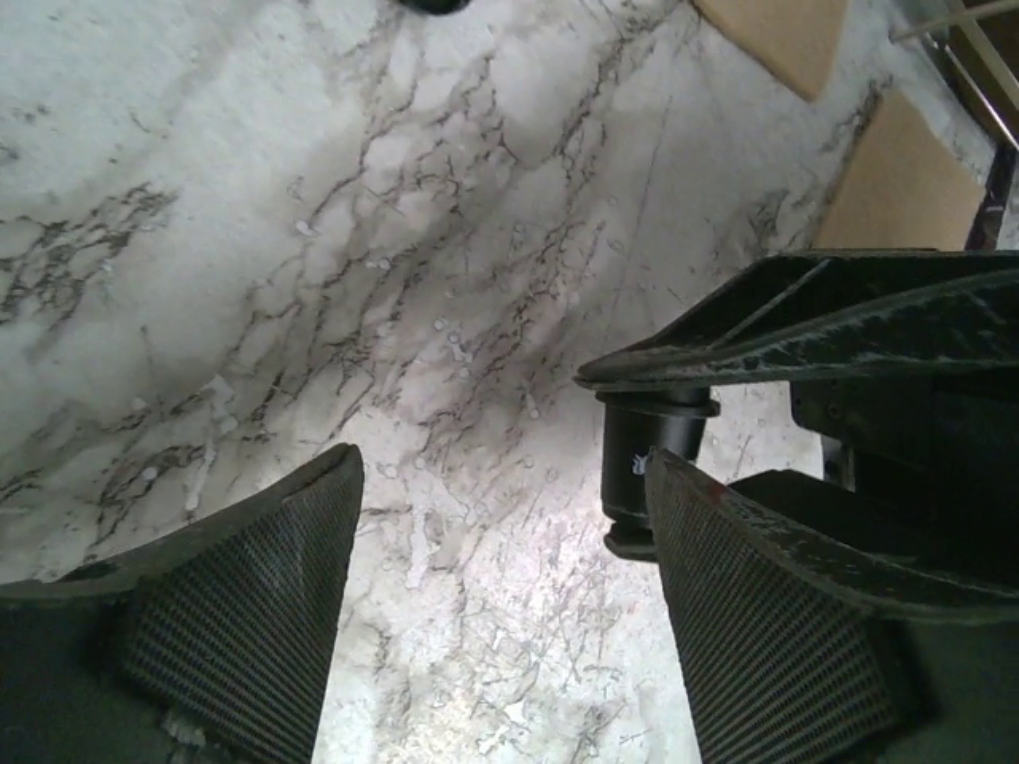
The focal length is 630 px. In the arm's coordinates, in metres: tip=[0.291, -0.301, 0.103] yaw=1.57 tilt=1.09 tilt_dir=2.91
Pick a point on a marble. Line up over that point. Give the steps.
Marble: pixel (303, 226)
Where the gripper would land: (386, 468)
Gap right in the image ≈ -0.036 m
Gap up in the image ≈ 0.092 m
Image right, in the arm's axes = (cos(yaw), sin(yaw)) = (cos(1.57), sin(1.57)) = (0.001, 1.000)
Image up, in the arm's axes = (-sin(yaw), cos(yaw)) = (-1.000, 0.001)
Move = gap right * image right + gap up * image up = -0.036 * (0.001, 1.000) + 0.092 * (-1.000, 0.001) = (-0.092, -0.036) m
Target = tip + move = (0.291, -0.301) + (-0.092, -0.036) = (0.199, -0.337) m
Length of the move = sqrt((-0.092)^2 + (-0.036)^2) = 0.099 m
Lined up already (within 0.02 m)? 0.099 >= 0.02, so no
